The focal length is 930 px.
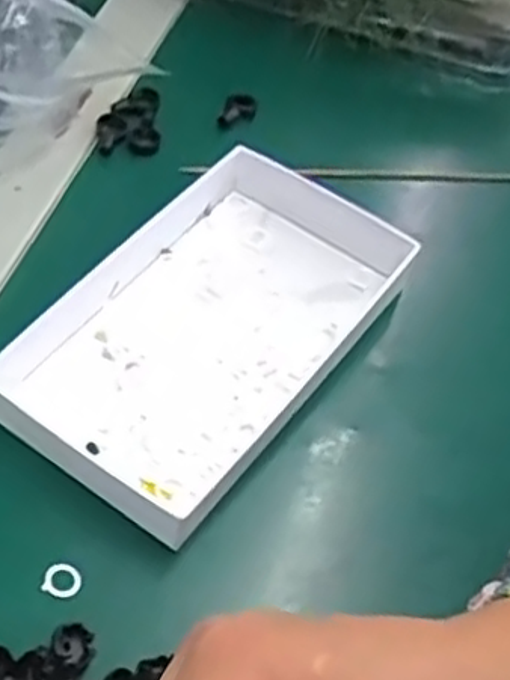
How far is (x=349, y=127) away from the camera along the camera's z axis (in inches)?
22.07

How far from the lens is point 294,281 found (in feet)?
1.428

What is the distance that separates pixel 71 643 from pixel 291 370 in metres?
0.151

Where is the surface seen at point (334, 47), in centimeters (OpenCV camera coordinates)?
(4.2, -16.0, 53.8)

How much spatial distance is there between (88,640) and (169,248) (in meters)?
0.190

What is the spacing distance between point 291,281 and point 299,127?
6.58 inches

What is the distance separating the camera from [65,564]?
330 mm

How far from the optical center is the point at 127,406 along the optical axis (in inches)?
14.68

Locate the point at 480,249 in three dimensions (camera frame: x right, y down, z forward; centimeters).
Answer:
(10.9, -4.3, 47.3)

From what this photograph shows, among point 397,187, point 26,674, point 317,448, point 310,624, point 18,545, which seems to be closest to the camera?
point 310,624

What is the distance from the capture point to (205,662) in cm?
19.5

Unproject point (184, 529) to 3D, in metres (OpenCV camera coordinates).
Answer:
(-0.026, 0.070, 0.335)

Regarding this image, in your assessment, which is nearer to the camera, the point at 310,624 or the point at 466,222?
the point at 310,624

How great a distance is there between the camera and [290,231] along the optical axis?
0.452 meters

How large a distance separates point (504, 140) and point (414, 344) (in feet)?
0.625

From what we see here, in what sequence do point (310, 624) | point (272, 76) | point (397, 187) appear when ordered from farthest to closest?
point (272, 76) > point (397, 187) > point (310, 624)

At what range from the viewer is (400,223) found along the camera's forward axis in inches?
18.53

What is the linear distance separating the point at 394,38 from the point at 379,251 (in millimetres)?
160

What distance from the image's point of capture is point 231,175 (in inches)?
17.80

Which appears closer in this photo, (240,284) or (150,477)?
(150,477)

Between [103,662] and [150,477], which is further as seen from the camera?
[150,477]

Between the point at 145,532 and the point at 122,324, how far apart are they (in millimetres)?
98

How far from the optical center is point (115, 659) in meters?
0.309
